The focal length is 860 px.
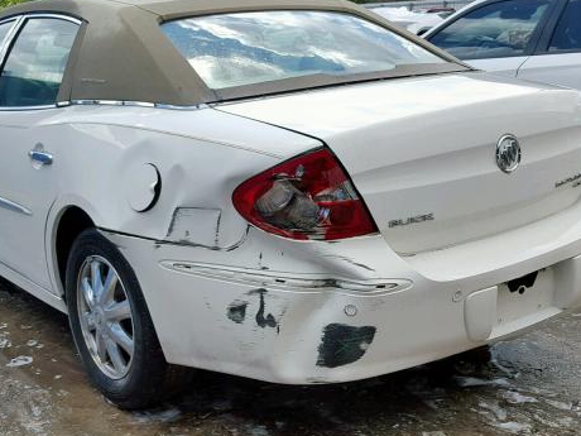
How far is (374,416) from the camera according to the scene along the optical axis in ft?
10.1

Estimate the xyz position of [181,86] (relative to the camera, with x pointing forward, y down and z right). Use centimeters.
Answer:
(295, -45, -38)

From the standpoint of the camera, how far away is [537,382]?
336 cm

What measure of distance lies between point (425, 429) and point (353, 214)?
90 cm

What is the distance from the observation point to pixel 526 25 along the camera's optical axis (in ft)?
19.0

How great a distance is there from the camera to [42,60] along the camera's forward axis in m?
3.70

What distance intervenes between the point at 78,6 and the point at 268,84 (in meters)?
1.07

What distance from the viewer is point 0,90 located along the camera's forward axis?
3.92 m

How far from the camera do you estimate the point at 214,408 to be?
3178mm

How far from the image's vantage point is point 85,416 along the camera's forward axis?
10.3 ft

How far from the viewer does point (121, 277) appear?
295 cm

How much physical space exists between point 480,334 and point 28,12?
2.55m

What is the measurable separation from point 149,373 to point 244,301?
1.98 feet

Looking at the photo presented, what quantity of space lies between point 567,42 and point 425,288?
351 centimetres

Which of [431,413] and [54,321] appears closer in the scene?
[431,413]

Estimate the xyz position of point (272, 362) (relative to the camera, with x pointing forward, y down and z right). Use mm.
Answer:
(2582, 427, -55)

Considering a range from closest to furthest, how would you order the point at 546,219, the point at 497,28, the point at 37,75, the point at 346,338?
1. the point at 346,338
2. the point at 546,219
3. the point at 37,75
4. the point at 497,28

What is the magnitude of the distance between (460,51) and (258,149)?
402 centimetres

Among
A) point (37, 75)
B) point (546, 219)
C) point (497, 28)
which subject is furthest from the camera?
point (497, 28)

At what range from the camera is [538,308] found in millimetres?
2944

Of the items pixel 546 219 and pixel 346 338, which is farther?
pixel 546 219

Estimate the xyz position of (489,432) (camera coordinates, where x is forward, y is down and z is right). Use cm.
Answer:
(294, 72, 66)

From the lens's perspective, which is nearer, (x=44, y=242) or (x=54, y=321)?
(x=44, y=242)
